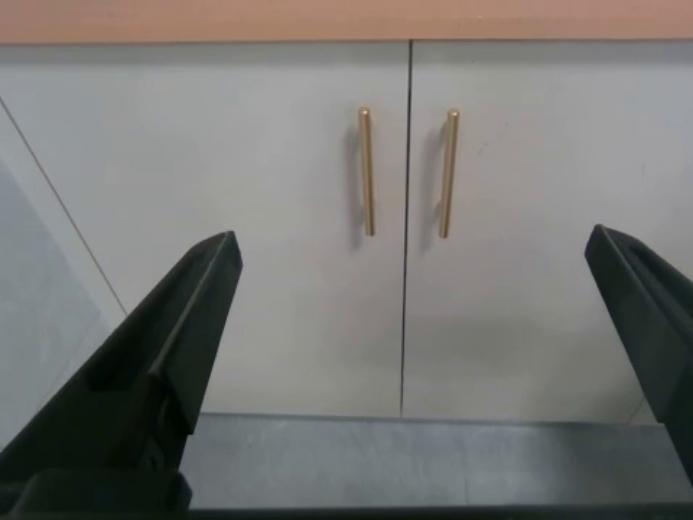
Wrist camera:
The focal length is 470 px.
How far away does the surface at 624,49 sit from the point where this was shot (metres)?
0.360
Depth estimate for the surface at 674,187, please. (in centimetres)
44.4
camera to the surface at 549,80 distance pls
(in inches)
15.0
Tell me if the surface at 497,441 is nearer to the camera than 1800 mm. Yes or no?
yes
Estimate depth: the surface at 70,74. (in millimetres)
426
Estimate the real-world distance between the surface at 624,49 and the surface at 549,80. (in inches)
2.3
